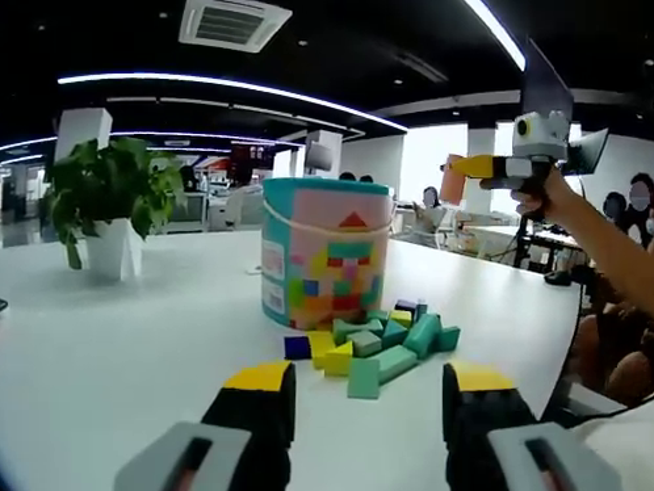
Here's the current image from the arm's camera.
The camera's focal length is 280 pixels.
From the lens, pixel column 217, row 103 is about 465.1 centimeters away.
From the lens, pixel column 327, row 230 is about 33.8 centimeters away.
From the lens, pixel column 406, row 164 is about 567.5 centimeters away.
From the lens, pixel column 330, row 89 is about 439.7 centimeters away.
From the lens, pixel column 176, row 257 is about 69.3 centimeters away.
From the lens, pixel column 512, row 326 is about 36.6 centimeters away.
